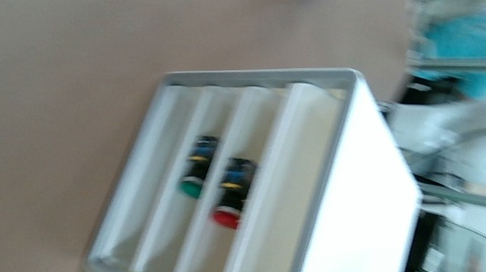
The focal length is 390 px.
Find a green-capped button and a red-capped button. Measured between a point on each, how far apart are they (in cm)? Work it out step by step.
Green-capped button: at (195, 173), depth ≈ 48.1 cm
Red-capped button: at (230, 200), depth ≈ 44.0 cm
Gap in the image plane ≈ 5.1 cm
Depth gap = 48.1 − 44.0 = 4.1 cm
Straight-line distance = √(gap in the image plane² + depth gap²) = √(5.1² + 4.1²) = 6.5 cm
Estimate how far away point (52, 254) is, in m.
0.475
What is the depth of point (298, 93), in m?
0.414
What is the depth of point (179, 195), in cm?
49.0
